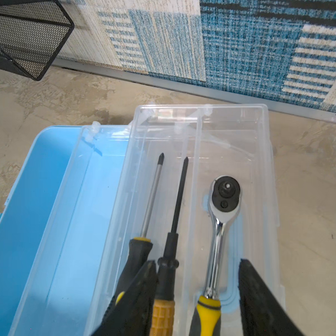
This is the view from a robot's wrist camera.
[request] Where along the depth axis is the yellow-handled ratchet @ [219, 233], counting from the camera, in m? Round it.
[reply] Roughly 0.14 meters from the viewpoint.
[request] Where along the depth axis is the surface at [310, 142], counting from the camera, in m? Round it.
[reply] Roughly 0.26 meters from the viewpoint.
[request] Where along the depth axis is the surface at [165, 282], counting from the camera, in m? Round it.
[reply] Roughly 0.14 meters from the viewpoint.
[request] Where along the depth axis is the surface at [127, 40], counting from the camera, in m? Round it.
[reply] Roughly 0.38 meters from the viewpoint.
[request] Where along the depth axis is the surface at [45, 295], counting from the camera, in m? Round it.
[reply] Roughly 0.29 meters from the viewpoint.
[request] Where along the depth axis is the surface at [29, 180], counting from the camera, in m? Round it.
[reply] Roughly 0.29 meters from the viewpoint.
